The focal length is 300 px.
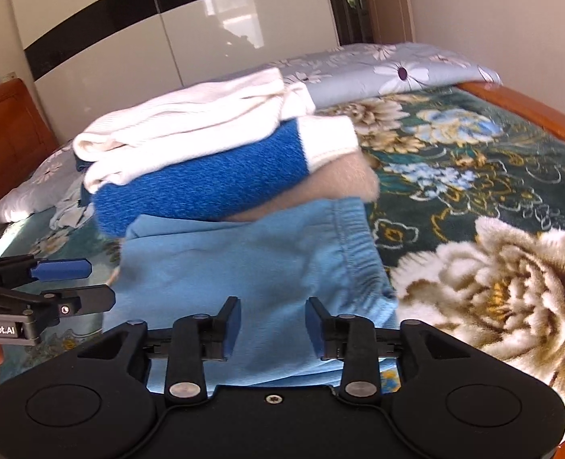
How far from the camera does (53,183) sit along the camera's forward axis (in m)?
0.728

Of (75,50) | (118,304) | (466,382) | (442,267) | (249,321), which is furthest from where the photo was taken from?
(75,50)

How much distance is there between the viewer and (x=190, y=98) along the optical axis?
343mm

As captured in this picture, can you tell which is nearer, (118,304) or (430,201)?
(118,304)

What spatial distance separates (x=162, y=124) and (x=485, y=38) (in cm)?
231.3

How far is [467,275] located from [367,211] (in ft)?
0.478

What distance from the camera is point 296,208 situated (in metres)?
0.249

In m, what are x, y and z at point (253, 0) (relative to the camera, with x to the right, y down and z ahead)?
(-0.169, -1.405, 1.441)

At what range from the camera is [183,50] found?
1573mm

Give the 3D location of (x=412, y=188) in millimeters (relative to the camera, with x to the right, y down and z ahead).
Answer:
(171, -54, 365)

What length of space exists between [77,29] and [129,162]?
6.630 feet

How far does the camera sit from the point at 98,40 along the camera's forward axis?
4.601ft

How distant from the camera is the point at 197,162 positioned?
0.299 m

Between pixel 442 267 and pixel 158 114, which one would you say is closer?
pixel 442 267

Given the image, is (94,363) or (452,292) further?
(452,292)

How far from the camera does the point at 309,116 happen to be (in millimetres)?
314

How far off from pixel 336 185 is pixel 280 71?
0.906m

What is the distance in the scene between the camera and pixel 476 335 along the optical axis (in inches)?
7.65

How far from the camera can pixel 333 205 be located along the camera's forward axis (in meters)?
0.239

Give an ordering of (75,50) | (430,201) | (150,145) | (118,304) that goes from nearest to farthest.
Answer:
(118,304), (150,145), (430,201), (75,50)

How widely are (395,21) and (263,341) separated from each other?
11.052ft

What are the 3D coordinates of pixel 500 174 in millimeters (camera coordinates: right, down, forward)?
(305, -76, 334)

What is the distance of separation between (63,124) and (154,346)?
2359 millimetres
